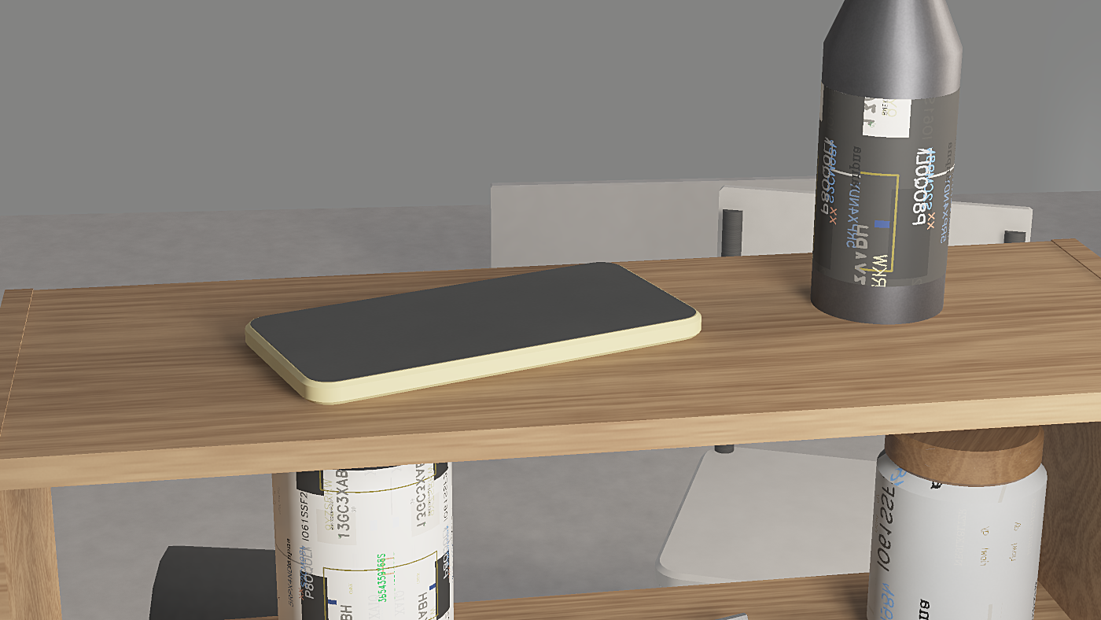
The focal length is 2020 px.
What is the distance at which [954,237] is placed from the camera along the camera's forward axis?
2.720 meters

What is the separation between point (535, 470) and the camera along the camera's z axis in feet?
12.950

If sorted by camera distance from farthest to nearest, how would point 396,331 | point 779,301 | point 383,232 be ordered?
point 383,232
point 779,301
point 396,331

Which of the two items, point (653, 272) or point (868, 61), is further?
point (653, 272)

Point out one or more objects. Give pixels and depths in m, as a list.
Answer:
- phone (467, 331): 0.724 m

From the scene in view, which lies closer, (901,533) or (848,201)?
(848,201)

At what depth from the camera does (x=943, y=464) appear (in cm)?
78.6

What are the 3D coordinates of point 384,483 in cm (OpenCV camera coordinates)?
(-5.9, 6.1, 71.4)

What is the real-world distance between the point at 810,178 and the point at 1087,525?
12.083 feet

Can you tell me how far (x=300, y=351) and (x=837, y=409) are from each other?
18.6 cm

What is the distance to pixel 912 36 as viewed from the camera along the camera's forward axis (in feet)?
2.373

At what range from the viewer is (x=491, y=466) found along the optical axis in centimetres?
396.0

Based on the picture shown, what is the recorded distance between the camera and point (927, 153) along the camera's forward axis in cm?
73.7

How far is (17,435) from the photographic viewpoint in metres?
0.655

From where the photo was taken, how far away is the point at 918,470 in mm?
793

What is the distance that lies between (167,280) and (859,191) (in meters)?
4.388

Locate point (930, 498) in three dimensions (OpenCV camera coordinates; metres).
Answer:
(0.148, 0.073, 0.790)

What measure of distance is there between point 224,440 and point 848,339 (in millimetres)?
234
